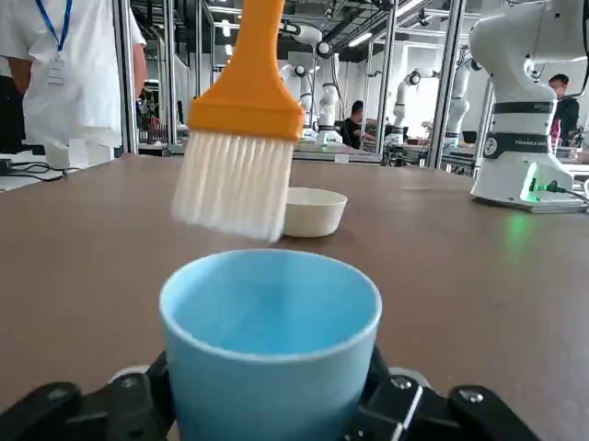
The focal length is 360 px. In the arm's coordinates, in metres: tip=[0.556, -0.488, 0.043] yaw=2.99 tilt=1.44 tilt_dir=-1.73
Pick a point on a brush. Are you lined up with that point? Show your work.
Brush: at (241, 138)
Spot straight below the gripper: (277, 341)
Gap right in the picture ≈ -0.019 m
Gap up in the picture ≈ 0.021 m
Picture right, in the arm's axes = (cos(yaw), sin(yaw)) = (cos(2.99), sin(2.99)) = (-0.989, 0.151)
Picture up, in the arm's axes = (-sin(yaw), cos(yaw)) = (-0.151, -0.989)
Move = gap right * picture right + gap up * picture up = -0.019 * (-0.989, 0.151) + 0.021 * (-0.151, -0.989) = (0.016, -0.024) m
New position = tip + move = (0.556, -0.488) + (0.016, -0.024) = (0.572, -0.512) m
Distance to move = sqrt(0.016^2 + (-0.024)^2) = 0.029 m
Lined up (within 0.02 m)? 0.029 >= 0.02, so no
